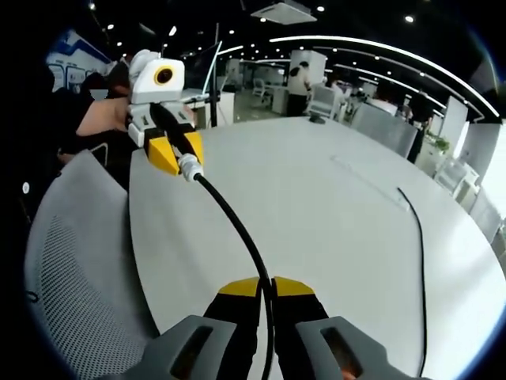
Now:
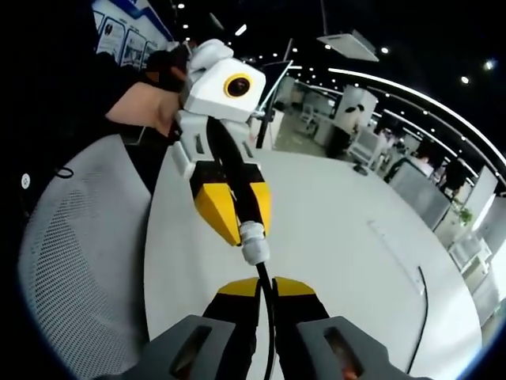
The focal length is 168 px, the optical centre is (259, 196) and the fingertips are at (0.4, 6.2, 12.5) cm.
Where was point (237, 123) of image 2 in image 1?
[172, 102]
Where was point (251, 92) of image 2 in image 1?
[174, 76]
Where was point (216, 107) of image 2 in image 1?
[153, 94]
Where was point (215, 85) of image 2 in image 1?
[148, 80]
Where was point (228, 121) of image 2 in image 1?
[165, 102]
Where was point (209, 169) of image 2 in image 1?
[153, 132]
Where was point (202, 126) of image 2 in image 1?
[146, 110]
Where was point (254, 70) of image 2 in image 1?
[175, 59]
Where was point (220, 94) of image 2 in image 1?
[153, 85]
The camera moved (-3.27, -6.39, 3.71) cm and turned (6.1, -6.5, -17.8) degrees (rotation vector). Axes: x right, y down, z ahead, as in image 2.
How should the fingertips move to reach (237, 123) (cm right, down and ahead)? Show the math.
Same point in image 1: (172, 102)
Lens distortion: too large to triangulate
Depth ≈ 18.9 cm
Right of the camera ≈ -2.7 cm
Down from the camera ≈ -8.8 cm
From the fingertips = (right, down, depth) - fingertips = (-2.7, -8.8, 18.9) - (0.4, 6.2, 12.5) = (-3.1, -15.0, 6.4) cm
If I closed now, would that point be between the fingertips? no
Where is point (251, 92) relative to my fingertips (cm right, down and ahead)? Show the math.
Same point in image 1: (174, 76)
Lens distortion: too large to triangulate
Depth ≈ 15.6 cm
Right of the camera ≈ -1.0 cm
Down from the camera ≈ -11.3 cm
From the fingertips = (right, down, depth) - fingertips = (-1.0, -11.3, 15.6) - (0.4, 6.2, 12.5) = (-1.4, -17.5, 3.1) cm
If I closed now, would that point be between the fingertips? no
